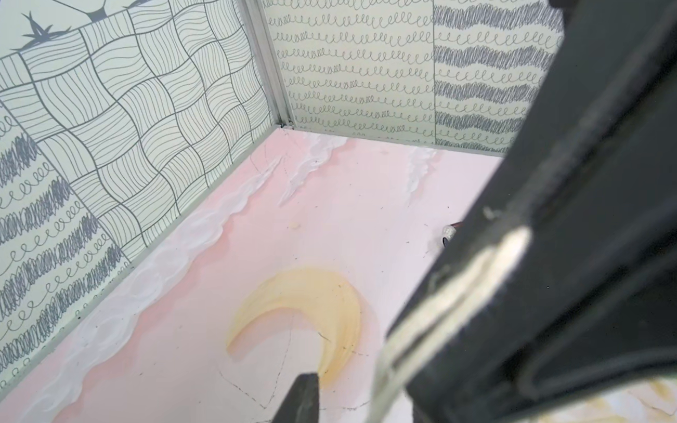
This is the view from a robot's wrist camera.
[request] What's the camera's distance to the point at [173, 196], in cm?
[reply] 59.3
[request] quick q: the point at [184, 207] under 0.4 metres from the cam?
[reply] Nope.
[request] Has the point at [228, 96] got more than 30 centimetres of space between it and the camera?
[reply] Yep.
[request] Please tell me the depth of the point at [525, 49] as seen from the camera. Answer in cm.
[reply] 48.8
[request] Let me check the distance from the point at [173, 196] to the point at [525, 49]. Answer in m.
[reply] 0.590
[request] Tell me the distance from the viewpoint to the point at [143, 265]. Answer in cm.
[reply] 51.8
